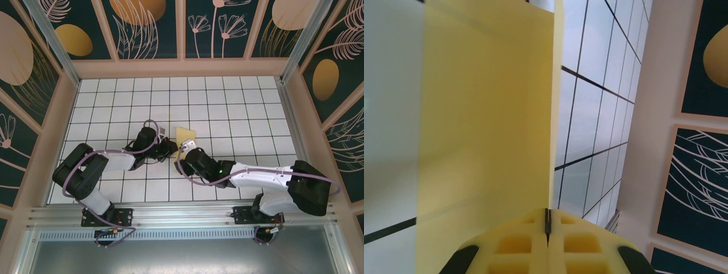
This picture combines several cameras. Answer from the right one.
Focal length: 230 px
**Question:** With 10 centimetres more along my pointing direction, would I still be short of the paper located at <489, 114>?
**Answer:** no

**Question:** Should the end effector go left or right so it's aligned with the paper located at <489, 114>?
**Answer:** left

